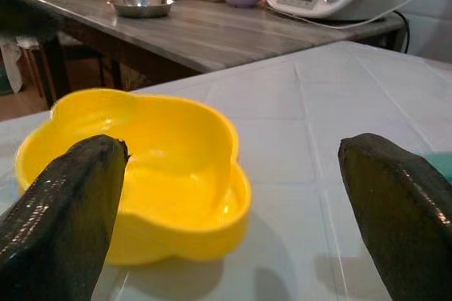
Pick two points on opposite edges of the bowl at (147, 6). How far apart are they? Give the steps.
Actual size ≈ 13.8 cm
Opposite edges: (112, 6), (171, 6)
Size in pixels = 171 - 112 = 59 px
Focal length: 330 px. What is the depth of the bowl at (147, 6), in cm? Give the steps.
Depth = focal length * actual size / size in pixels = 330 * 13.8 / 59 = 77.2 cm
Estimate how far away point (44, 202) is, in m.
0.062
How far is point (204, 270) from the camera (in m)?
0.168
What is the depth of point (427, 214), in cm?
6.2
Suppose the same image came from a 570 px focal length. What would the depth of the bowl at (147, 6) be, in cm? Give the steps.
Depth = focal length * actual size / size in pixels = 570 * 13.8 / 59 = 133.3 cm
